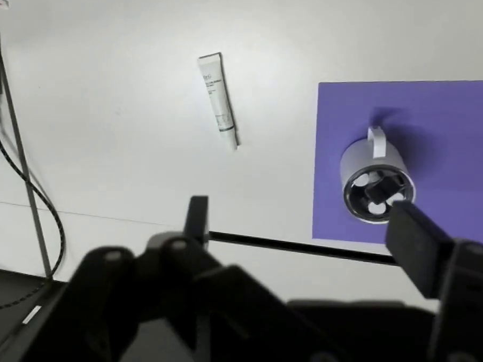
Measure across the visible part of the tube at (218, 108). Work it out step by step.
Real span: about 13.3 cm
Endpoints: (208, 54), (226, 144)
Apparent span = sqrt((226 - 208)^2 + (144 - 54)^2) = 92 px
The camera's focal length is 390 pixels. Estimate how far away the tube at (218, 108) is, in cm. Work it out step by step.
Depth = focal length * real span / apparent span = 390 * 13.3 / 92 = 56.4 cm
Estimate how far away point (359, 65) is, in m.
0.53
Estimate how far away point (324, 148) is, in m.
0.58
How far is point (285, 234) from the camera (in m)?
0.67
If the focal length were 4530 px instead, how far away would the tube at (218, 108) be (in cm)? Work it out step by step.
Depth = focal length * real span / apparent span = 4530 * 13.3 / 92 = 654.9 cm
